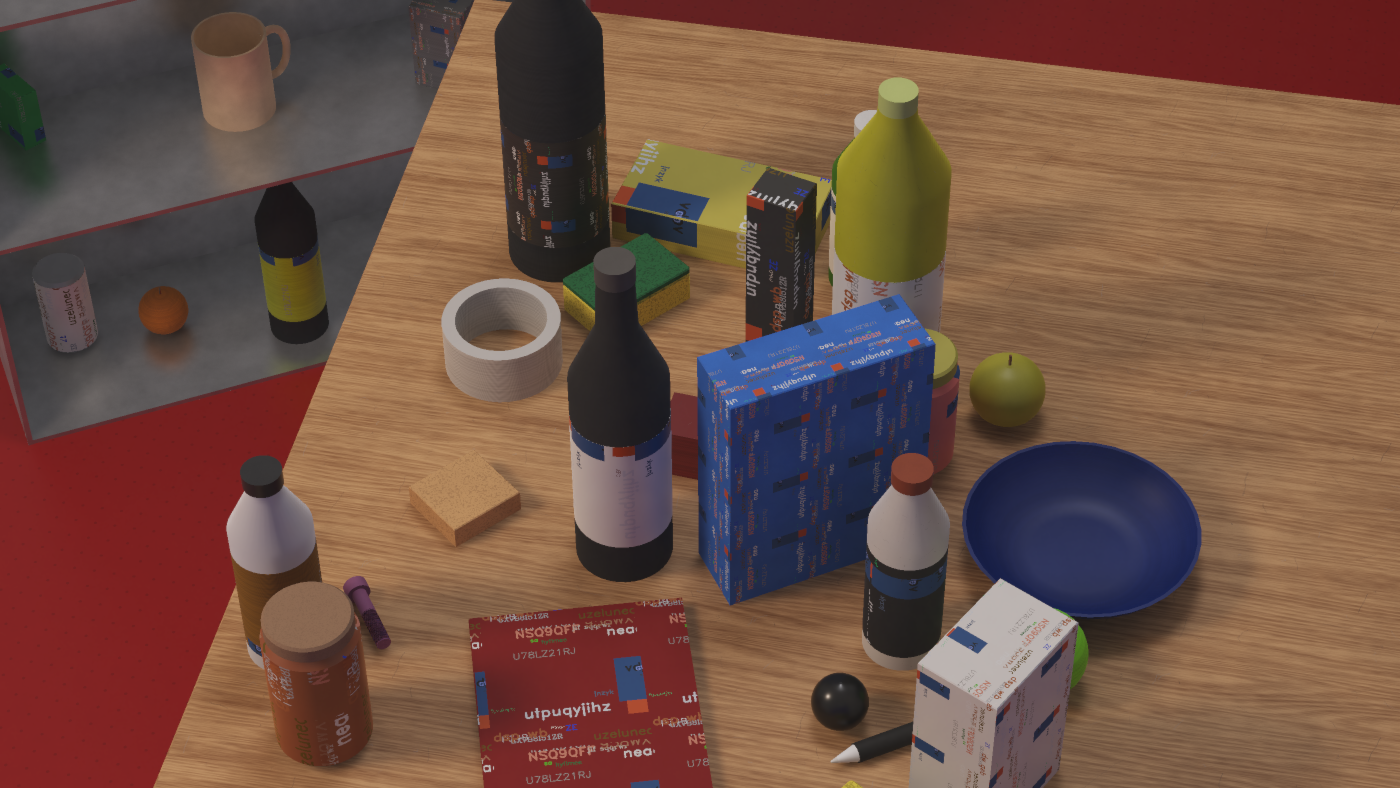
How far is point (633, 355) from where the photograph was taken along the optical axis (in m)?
2.11

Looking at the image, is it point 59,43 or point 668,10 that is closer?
point 59,43

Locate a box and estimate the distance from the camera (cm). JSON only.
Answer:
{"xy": [806, 442], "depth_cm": 214.1}

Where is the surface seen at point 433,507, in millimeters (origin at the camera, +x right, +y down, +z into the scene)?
(-209, 89, 2280)

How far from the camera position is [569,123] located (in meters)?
2.37

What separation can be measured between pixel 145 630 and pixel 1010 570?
1501 mm

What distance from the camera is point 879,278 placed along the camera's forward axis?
226.1cm

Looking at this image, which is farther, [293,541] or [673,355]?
[673,355]

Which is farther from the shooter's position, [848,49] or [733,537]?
[848,49]

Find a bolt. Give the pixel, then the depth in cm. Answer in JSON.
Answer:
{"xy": [367, 609], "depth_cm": 221.3}

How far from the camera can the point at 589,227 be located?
246.2cm

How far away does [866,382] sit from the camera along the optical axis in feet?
6.97

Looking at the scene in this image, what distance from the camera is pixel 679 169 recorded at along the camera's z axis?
2.53 m

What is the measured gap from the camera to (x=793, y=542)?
2.21 metres

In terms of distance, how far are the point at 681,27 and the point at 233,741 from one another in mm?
909

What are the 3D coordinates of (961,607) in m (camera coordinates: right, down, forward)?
(0.200, 0.164, 2.231)

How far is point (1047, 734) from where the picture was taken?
2060 mm

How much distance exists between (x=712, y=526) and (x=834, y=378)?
17.8 cm

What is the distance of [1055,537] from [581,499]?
0.38m
